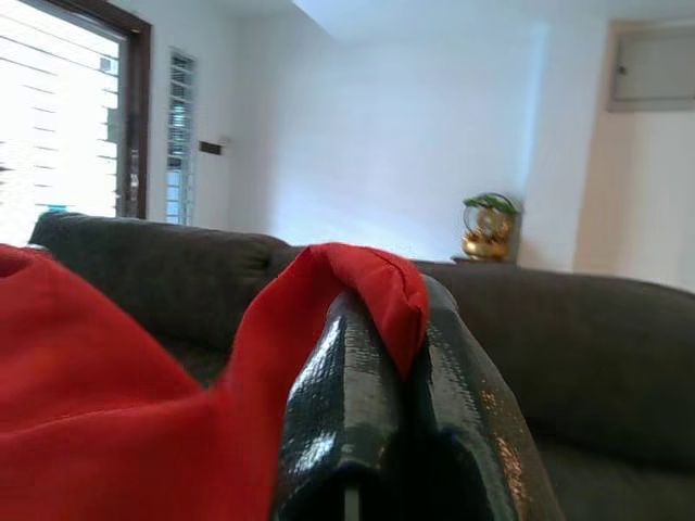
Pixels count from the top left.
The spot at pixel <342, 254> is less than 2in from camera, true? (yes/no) no
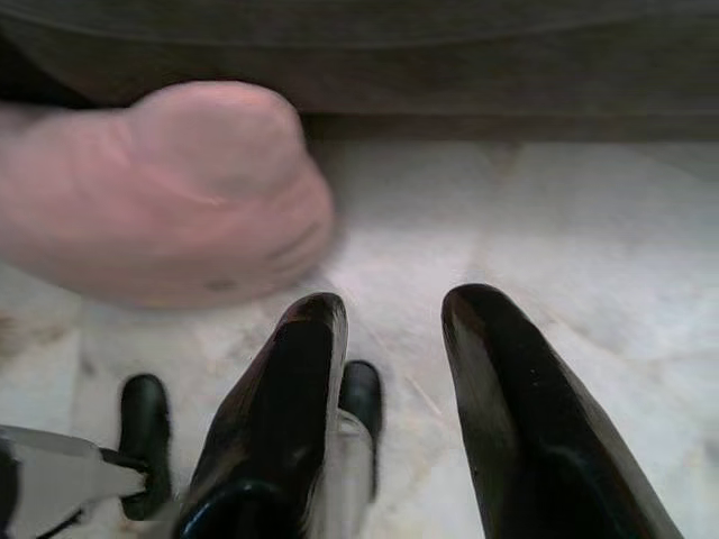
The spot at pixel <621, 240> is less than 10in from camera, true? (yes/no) no
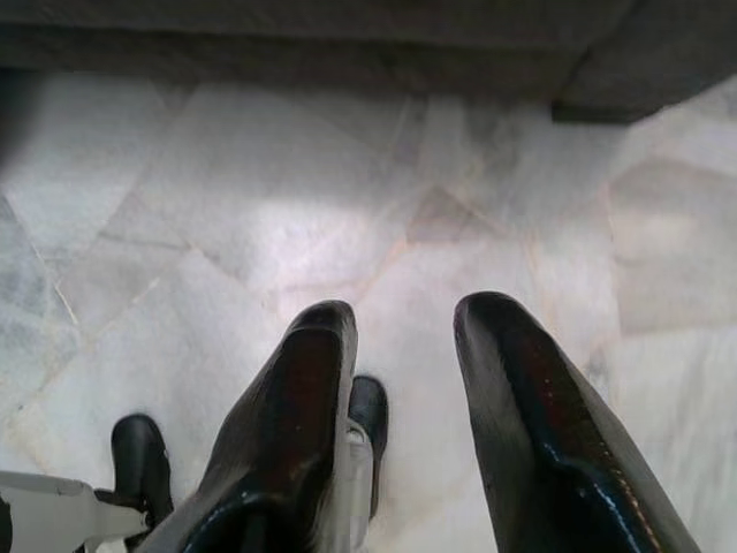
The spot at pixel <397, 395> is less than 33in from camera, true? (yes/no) yes
